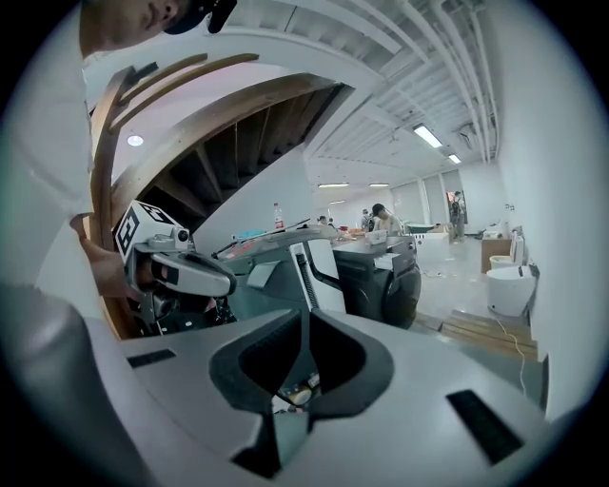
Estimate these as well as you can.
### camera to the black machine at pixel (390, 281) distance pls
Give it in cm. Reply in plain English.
The camera is separated from the black machine at pixel (390, 281) by 83.2 cm.

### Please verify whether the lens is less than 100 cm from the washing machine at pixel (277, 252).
Yes.

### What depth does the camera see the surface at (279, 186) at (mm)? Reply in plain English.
The distance from the camera to the surface at (279, 186) is 1991 mm.

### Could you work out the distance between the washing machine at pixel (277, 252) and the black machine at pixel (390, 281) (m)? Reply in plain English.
From the washing machine at pixel (277, 252) to the black machine at pixel (390, 281) it is 0.738 m.

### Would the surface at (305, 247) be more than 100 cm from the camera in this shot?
No.

